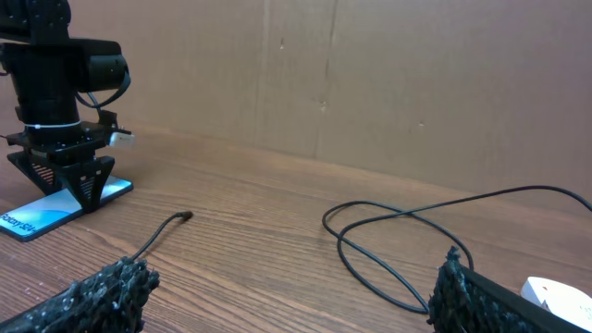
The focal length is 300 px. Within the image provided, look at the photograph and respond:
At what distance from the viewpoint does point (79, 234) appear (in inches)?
14.94

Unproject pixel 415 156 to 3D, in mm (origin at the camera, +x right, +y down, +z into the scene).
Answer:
(242, -16, 592)

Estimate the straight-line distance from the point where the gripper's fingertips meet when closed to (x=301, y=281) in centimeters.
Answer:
26.3

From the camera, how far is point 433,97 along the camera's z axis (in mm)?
546

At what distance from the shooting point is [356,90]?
58.7 cm

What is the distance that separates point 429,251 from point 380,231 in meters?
0.069

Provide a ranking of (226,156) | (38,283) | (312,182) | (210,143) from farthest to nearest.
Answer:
(210,143) > (226,156) > (312,182) > (38,283)

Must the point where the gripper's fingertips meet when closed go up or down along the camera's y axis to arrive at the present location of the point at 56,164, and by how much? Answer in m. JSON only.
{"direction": "up", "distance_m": 0.036}

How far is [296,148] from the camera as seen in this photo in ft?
2.206

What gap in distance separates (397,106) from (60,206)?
0.570 m

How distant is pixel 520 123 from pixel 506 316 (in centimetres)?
57.6

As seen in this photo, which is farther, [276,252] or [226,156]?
[226,156]

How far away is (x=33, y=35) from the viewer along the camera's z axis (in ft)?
1.050

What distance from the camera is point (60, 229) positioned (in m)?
0.386

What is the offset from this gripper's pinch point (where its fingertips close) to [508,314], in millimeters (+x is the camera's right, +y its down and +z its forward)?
(47, -3, -30)

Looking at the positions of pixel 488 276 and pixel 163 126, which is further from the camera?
pixel 163 126

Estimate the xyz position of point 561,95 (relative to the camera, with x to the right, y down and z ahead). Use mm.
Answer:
(434, -112, 481)

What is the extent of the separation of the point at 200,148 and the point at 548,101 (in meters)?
0.656

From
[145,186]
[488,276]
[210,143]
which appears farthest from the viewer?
[210,143]

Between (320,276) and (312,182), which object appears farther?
(312,182)

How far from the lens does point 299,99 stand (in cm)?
63.1

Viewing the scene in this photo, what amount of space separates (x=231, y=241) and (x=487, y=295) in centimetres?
35.1

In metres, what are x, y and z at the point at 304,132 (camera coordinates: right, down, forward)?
(0.025, -0.070, 0.653)

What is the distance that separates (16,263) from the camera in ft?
1.082

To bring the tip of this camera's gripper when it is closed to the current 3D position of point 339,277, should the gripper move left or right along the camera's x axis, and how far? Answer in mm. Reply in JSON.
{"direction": "right", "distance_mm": 53}

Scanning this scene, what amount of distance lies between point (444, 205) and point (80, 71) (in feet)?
1.906

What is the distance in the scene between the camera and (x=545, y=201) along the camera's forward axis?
54.3 centimetres
